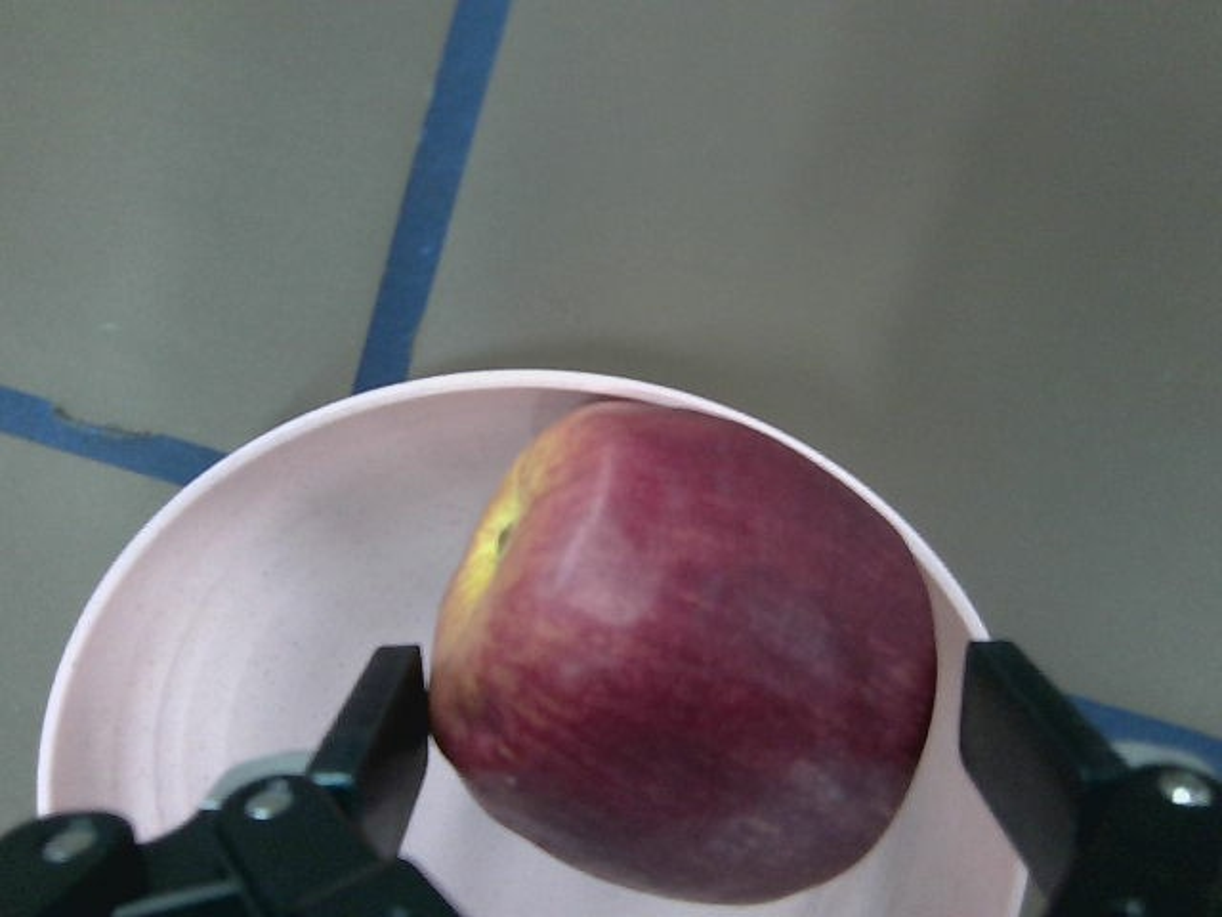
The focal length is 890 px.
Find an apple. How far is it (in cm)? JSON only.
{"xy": [684, 667], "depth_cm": 12.5}
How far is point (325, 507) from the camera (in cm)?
17.5
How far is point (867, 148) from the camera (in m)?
0.174
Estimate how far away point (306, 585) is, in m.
0.184
